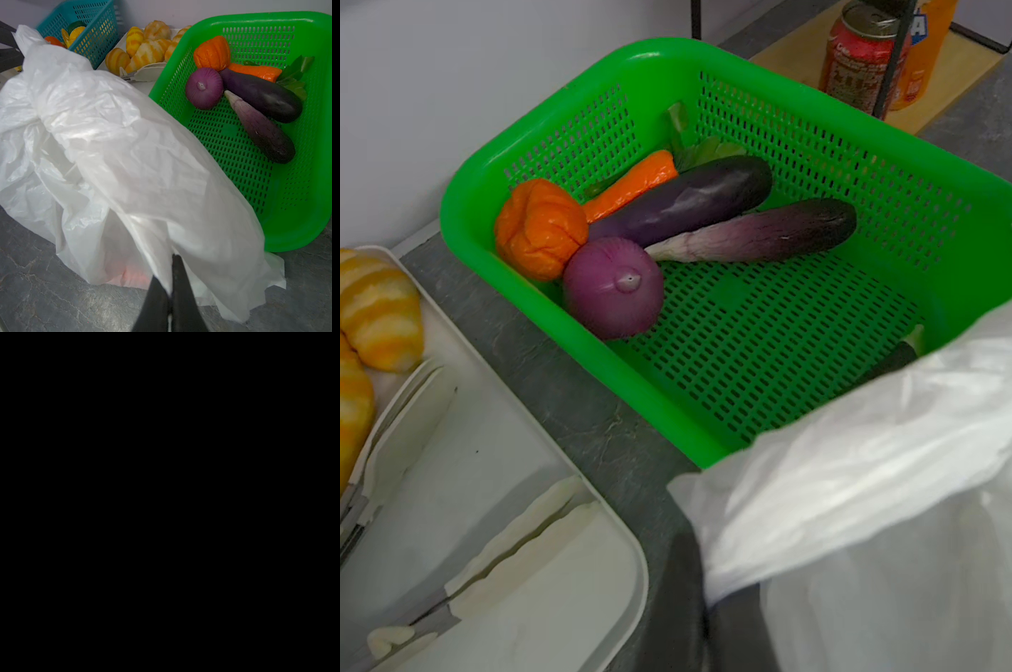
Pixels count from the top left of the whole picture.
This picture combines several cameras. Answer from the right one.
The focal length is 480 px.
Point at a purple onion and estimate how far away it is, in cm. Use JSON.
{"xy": [613, 298], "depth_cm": 33.3}
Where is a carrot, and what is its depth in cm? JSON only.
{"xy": [631, 183], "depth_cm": 41.6}
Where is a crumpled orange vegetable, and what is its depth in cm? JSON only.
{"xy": [540, 227], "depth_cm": 33.6}
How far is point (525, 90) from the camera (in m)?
0.48
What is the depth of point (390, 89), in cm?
39.3
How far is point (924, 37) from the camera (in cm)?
42.3
